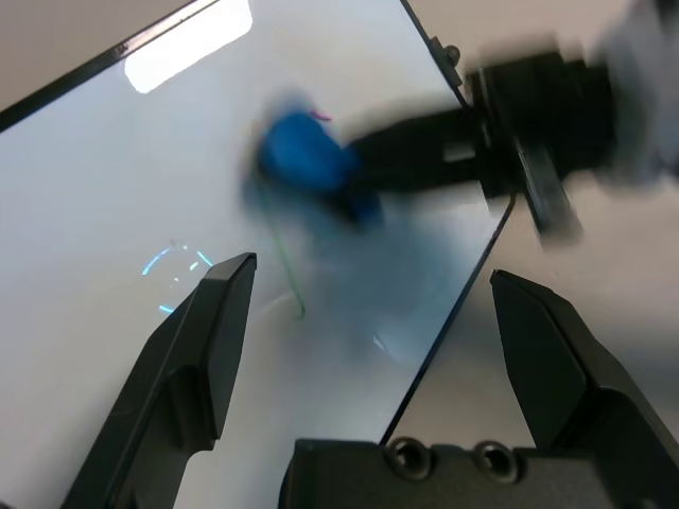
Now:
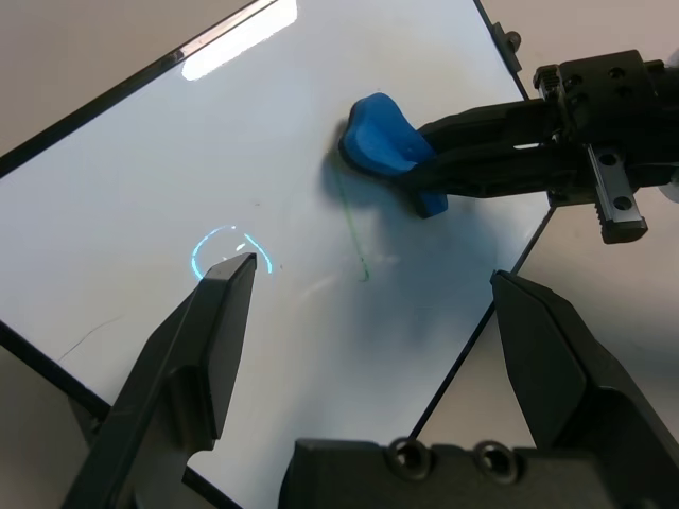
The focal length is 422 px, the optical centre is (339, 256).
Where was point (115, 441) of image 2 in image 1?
on the gripper
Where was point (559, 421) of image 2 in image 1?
on the gripper
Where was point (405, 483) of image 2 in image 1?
on the gripper
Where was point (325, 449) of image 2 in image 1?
on the gripper
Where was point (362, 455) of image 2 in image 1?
on the gripper
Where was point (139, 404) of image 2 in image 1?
on the gripper
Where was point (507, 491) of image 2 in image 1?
on the gripper
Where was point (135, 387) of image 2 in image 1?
on the gripper
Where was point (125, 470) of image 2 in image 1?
on the gripper
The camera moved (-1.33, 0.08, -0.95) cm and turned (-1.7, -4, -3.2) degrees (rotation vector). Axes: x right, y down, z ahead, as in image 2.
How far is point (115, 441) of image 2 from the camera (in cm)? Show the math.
Match in image 1: it moves with the camera, so can't triangulate
Estimated depth: about 6.3 cm
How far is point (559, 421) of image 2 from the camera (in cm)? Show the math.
Match in image 1: it moves with the camera, so can't triangulate
Estimated depth: about 8.6 cm
